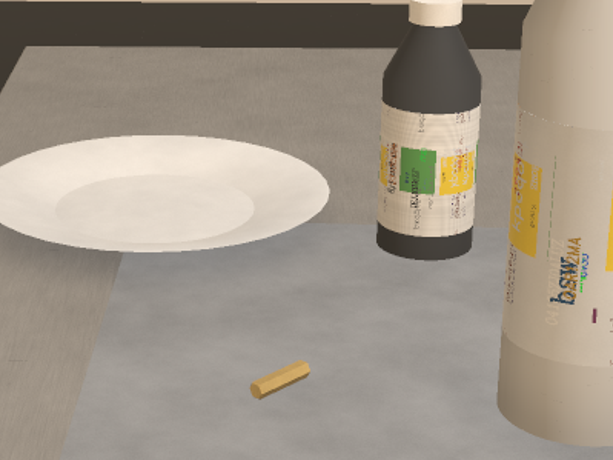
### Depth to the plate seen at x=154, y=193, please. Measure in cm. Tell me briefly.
About 101.8 cm.

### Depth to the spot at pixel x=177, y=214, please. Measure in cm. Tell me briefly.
About 98.2 cm.

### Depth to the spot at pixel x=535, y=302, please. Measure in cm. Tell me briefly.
About 71.3 cm.

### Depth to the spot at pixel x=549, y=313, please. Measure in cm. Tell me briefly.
About 70.9 cm.

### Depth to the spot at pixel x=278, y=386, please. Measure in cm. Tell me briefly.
About 76.3 cm.

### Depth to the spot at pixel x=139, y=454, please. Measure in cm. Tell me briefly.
About 70.4 cm.

